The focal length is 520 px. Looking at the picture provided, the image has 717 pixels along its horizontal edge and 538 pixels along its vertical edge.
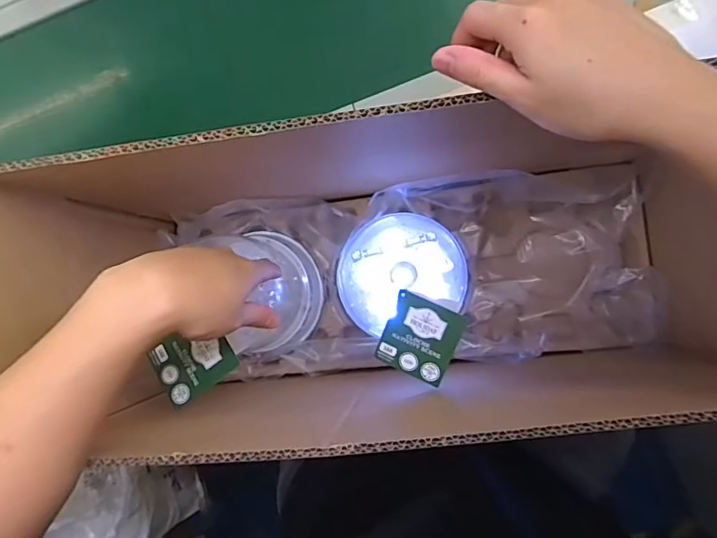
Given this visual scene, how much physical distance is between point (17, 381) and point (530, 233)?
52.9cm

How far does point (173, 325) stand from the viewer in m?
0.317

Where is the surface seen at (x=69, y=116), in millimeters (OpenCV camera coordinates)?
(-409, -216, 732)

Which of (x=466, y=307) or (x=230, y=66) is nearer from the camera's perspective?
(x=466, y=307)

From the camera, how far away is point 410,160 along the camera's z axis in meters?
0.721

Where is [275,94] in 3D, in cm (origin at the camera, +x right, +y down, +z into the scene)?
(-12.4, -26.0, 77.4)

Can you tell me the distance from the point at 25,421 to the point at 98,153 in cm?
16.6

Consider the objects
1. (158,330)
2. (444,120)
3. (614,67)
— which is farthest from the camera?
(444,120)

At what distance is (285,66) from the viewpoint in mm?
753

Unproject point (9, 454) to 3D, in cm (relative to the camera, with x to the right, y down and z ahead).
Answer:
(-19.1, 10.1, 28.3)

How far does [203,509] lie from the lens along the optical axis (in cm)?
68.1

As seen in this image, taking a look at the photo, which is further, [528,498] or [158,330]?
[528,498]

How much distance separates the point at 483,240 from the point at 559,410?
24.8cm

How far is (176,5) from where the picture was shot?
743 mm

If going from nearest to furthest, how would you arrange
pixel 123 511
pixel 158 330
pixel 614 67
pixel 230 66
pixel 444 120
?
pixel 614 67 → pixel 158 330 → pixel 123 511 → pixel 444 120 → pixel 230 66

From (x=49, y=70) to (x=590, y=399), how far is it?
860mm

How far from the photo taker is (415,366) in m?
0.459

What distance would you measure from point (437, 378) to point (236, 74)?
1.810 ft

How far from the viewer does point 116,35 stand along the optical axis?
77.1cm

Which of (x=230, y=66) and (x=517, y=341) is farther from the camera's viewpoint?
(x=230, y=66)

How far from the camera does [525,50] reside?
27.7 centimetres

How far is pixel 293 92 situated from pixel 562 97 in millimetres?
562

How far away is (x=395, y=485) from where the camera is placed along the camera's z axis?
0.632m
